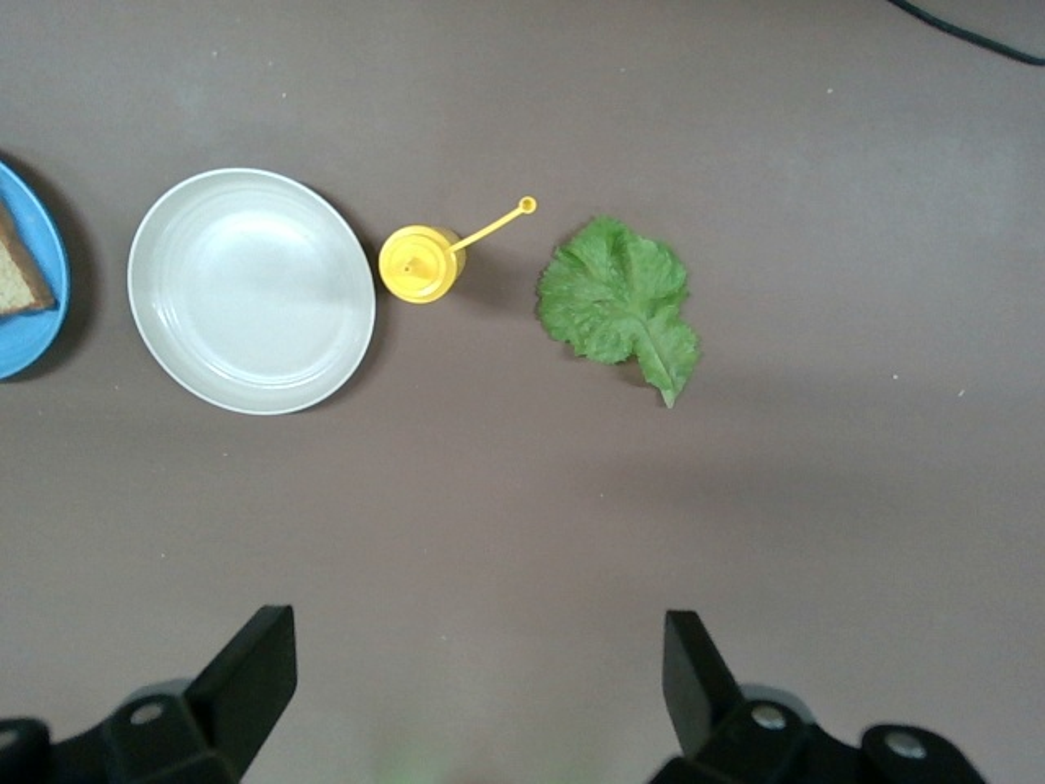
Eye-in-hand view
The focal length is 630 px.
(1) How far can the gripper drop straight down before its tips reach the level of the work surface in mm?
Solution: 399 mm.
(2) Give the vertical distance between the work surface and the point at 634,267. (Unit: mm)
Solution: 20 mm.
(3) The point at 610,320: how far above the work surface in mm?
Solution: 17 mm.
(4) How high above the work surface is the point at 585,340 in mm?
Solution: 17 mm.
